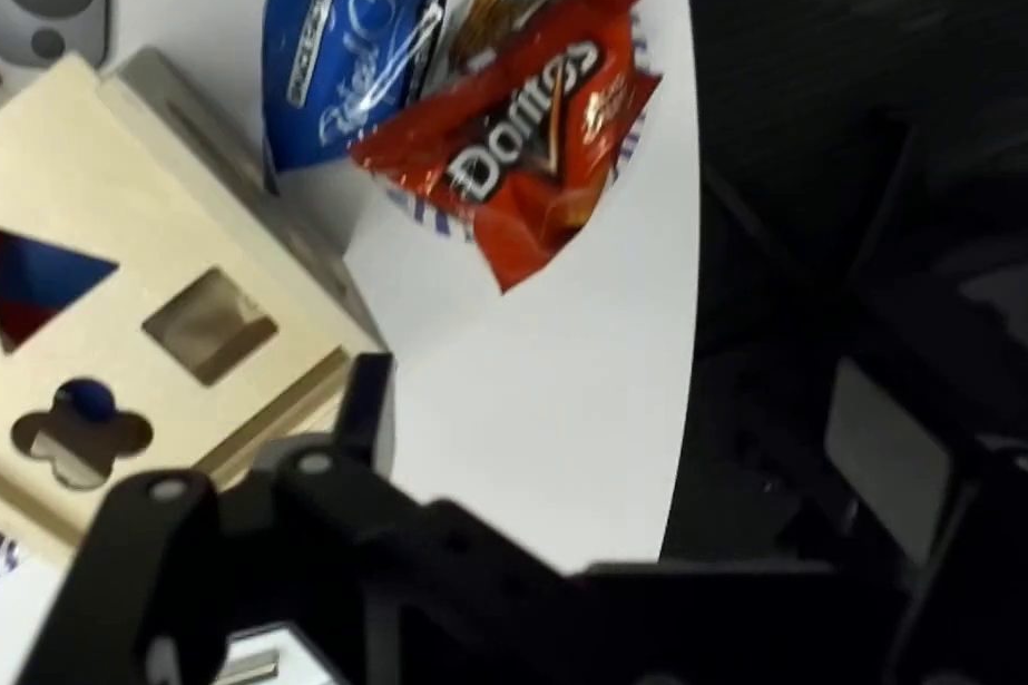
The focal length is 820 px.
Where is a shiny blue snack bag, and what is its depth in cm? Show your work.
Location: (344, 32)
Edges: (263, 19), (418, 39)
Span in pixels = sqrt((418 - 263)^2 + (39 - 19)^2) = 156 px
True span ≈ 6.1 cm
Distance = focal length * true span / span in pixels = 820 * 6.1 / 156 = 32.1 cm
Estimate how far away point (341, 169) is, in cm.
41.6
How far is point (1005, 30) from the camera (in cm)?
140.5
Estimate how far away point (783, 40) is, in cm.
132.0
